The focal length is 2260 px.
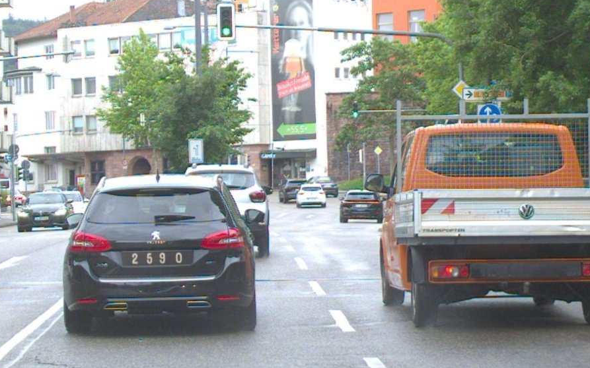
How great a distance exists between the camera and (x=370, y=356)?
17.9m

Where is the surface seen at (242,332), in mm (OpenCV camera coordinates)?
(-462, 1313, 20091)

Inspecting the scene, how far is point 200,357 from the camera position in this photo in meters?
17.7

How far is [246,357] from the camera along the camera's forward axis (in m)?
17.6

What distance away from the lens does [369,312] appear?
2291 cm

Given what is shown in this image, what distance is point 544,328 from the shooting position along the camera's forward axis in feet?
64.9

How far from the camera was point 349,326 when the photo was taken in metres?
21.1

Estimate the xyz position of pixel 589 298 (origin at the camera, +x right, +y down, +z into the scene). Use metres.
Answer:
(2.59, 1.00, 19.95)

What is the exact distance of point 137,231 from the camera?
19.6 meters

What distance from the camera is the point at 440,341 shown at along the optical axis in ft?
61.7

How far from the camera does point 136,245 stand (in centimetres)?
1970

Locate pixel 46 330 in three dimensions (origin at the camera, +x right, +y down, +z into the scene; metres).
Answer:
(-2.31, 1.35, 20.97)

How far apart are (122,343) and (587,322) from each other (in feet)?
14.5
